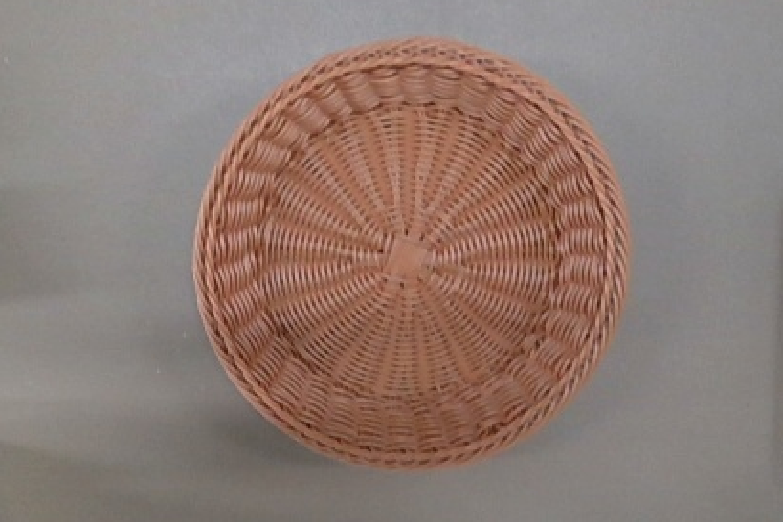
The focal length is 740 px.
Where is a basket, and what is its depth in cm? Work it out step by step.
Position in the image: (414, 236)
Edges: (196, 253), (628, 253)
Size in pixels = 628 - 196 = 432 px
Real size: about 28.9 cm
Distance = focal length * real size / size in pixels = 740 * 28.9 / 432 = 49.5 cm
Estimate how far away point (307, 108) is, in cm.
49.7
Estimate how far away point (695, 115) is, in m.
0.53
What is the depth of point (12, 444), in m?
0.59
